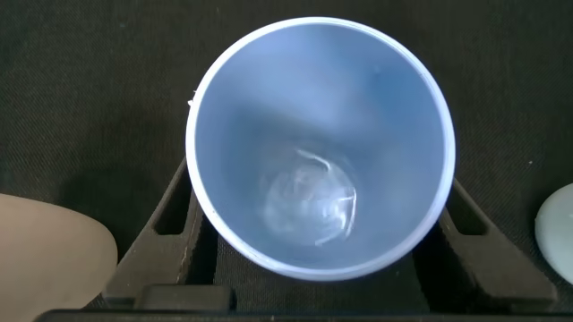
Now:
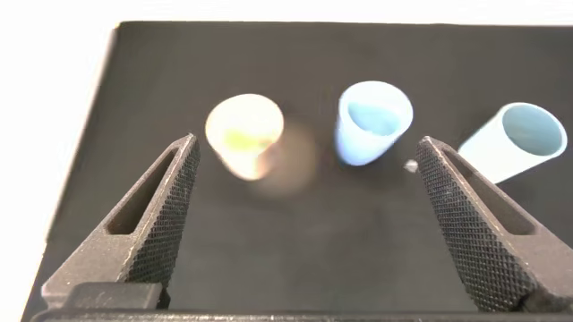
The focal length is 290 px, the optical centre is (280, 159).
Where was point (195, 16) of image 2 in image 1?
out of view
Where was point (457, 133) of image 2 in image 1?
[538, 154]
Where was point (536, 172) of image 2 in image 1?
out of view
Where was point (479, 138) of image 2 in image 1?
out of view
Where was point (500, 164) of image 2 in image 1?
out of view
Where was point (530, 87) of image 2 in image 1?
out of view
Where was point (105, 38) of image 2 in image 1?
out of view
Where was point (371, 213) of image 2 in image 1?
out of view
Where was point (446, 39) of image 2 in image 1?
out of view
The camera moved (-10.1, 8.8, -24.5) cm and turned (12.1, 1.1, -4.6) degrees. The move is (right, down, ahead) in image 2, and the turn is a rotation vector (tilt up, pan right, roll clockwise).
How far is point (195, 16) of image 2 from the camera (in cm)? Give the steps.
Match in image 1: out of view, so can't triangulate
Estimated depth ≈ 54.1 cm
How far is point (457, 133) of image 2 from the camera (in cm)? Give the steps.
Match in image 1: (538, 154)
Lens distortion: small
With the camera's turn undone = (538, 154) rotated by (-12.1, -1.1, 4.6) degrees = (532, 236)
Shift in y = 236 − 133 = 103 px
Pixels from centre = 236 − 159 = 77 px
Depth = (focal length × move down − pixels from centre × move ahead) ÷ shift = (290 × 8.8 − 77 × (-24.5)) ÷ 103 = (2552 − (-1886.5)) ÷ 103 = 4438.5 ÷ 103 = 43.1 cm
